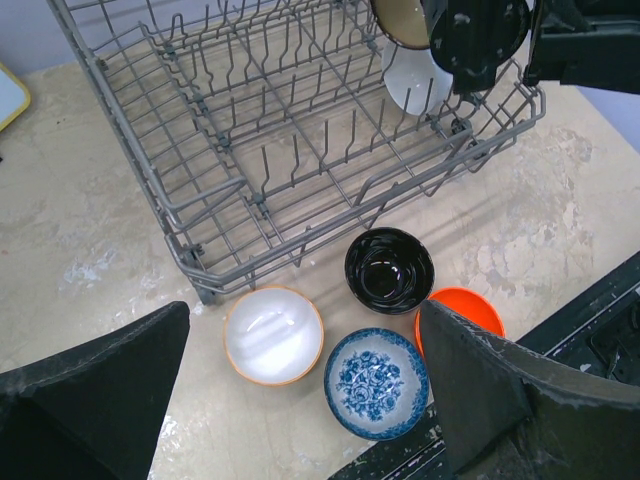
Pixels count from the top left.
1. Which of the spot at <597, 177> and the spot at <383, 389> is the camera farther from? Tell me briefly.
It's the spot at <597, 177>.
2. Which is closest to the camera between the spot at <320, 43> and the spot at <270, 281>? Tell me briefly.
It looks like the spot at <270, 281> is nearer.
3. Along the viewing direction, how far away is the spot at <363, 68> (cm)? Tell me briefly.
67.0 cm.
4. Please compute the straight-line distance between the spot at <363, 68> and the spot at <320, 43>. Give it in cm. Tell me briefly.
About 8.9 cm.
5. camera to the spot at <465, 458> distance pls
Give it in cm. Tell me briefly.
Estimated at 10.2 cm.
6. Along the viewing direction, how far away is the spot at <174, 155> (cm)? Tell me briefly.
Close to 56.2 cm.
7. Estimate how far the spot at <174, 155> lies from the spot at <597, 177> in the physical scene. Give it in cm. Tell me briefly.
About 69.2 cm.
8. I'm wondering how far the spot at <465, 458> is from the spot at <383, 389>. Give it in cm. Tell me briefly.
Straight line: 39.0 cm.
